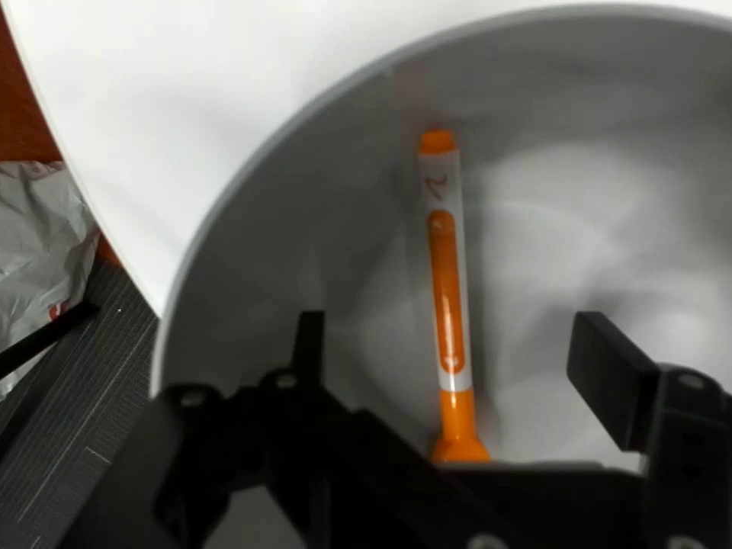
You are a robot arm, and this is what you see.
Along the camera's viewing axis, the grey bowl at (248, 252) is 12.0 cm out.
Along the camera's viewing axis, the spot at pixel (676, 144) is 14.0 cm out.
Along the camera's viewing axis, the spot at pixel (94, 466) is 106.5 cm out.
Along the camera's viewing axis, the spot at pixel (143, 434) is 10.0 cm out.
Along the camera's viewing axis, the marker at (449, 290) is 15.8 cm out.
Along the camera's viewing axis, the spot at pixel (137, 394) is 102.0 cm out.
